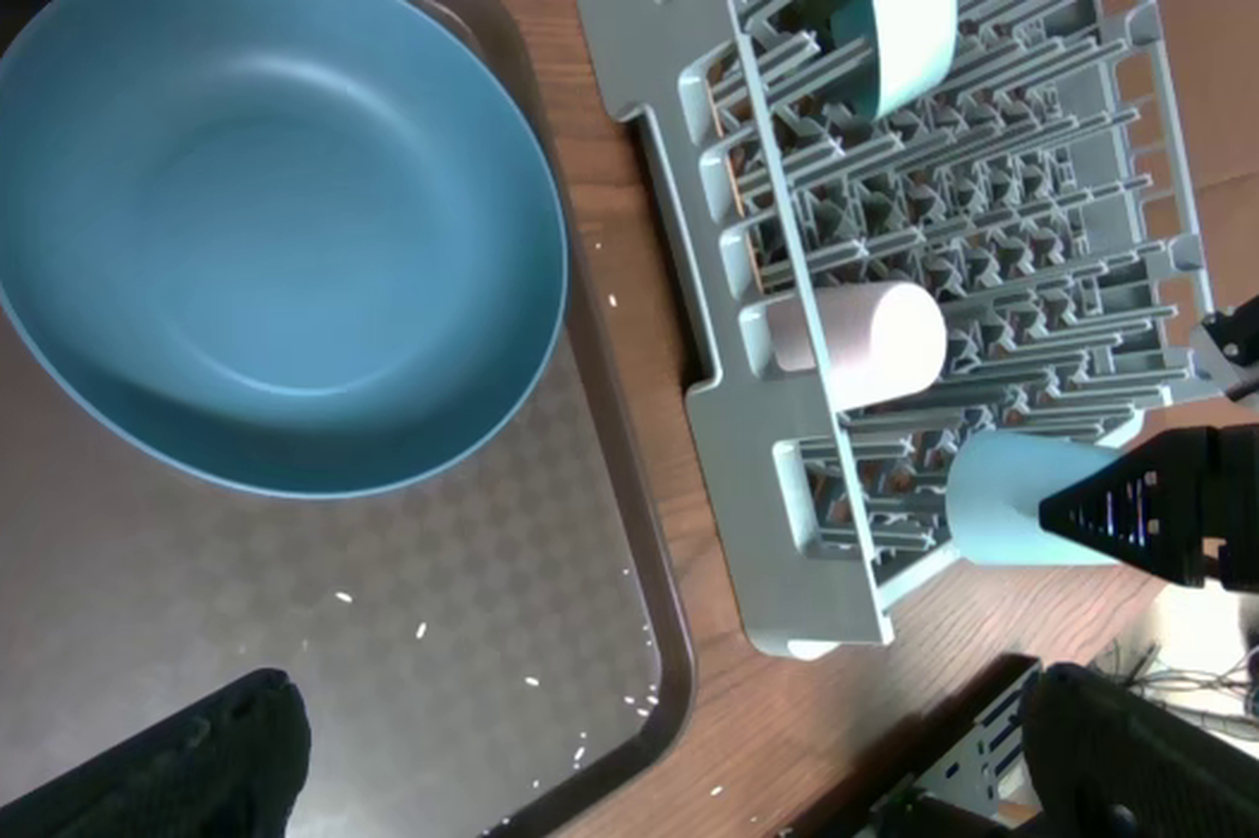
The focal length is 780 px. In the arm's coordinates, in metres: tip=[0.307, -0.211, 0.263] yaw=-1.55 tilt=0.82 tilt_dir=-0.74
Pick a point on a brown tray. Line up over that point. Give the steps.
Brown tray: at (104, 583)
Where the gripper would land: (253, 566)
Gap right in the image ≈ -0.049 m
Gap up in the image ≈ -0.005 m
Image right, in the arm's axes = (cos(yaw), sin(yaw)) = (cos(-1.55), sin(-1.55)) = (0.021, -1.000)
Image up, in the arm's axes = (-sin(yaw), cos(yaw)) = (1.000, 0.021)
Move = gap right * image right + gap up * image up = -0.049 * (0.021, -1.000) + (-0.005) * (1.000, 0.021) = (-0.006, 0.049) m
Target = tip + move = (0.307, -0.211) + (-0.006, 0.049) = (0.301, -0.162) m
Length of the move = sqrt((-0.006)^2 + 0.049^2) = 0.049 m
Lined up before moving (within 0.02 m)? 0.049 >= 0.02, so no
